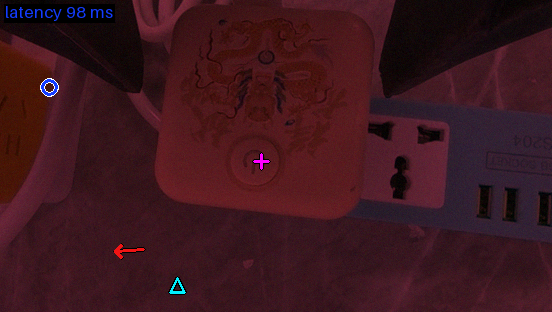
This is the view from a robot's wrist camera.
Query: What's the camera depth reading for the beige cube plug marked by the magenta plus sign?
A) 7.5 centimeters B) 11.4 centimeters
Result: B) 11.4 centimeters
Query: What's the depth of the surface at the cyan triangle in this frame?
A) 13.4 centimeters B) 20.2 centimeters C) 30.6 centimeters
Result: B) 20.2 centimeters
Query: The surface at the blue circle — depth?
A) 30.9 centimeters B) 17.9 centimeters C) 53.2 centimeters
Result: B) 17.9 centimeters
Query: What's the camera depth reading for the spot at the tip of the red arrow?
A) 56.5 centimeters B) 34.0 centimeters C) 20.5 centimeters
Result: C) 20.5 centimeters
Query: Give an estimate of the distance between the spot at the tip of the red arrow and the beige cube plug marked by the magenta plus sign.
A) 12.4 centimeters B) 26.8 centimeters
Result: A) 12.4 centimeters
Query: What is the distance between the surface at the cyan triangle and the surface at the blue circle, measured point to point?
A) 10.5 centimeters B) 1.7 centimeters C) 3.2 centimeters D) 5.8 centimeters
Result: A) 10.5 centimeters
